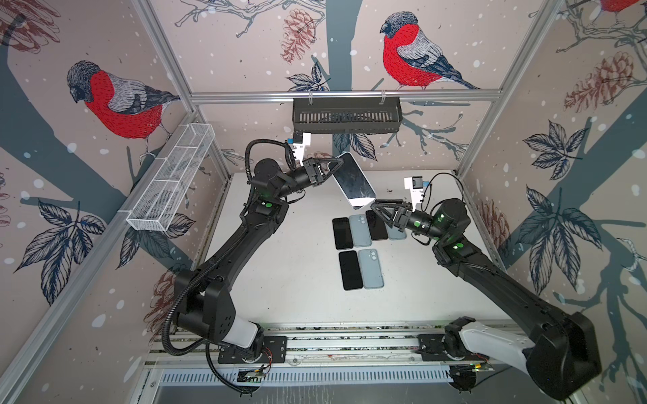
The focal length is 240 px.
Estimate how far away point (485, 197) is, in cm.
107.5
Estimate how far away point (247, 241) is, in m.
0.51
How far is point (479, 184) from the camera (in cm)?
113.1
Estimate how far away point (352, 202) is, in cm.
65.6
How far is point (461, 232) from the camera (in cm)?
58.7
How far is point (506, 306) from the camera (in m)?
0.55
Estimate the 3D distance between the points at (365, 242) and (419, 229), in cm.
38.0
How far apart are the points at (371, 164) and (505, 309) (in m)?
0.88
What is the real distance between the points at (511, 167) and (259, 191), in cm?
92.8
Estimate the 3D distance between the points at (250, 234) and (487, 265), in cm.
51.5
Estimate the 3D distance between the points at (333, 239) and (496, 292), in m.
0.60
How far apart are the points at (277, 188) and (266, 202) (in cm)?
5.1
